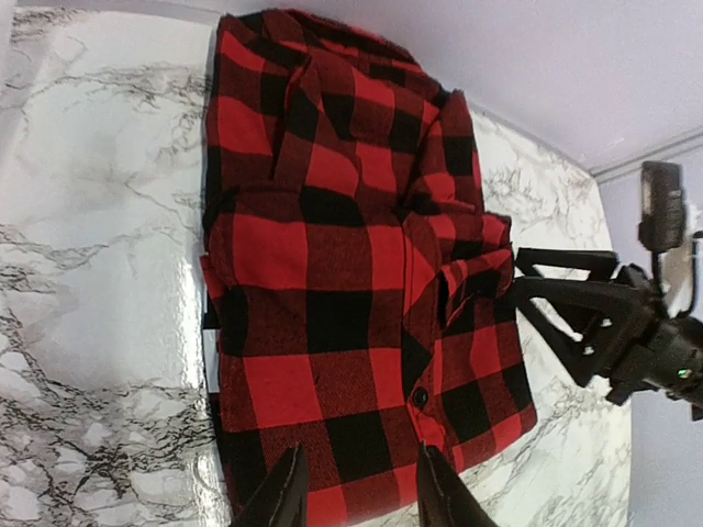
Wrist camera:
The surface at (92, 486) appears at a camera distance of 0.143 metres.
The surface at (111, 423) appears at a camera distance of 0.159 metres.
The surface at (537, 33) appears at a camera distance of 0.302 metres.
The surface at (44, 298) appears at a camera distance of 0.152 metres.
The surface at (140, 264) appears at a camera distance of 0.188 metres.
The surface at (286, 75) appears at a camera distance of 0.248 metres.
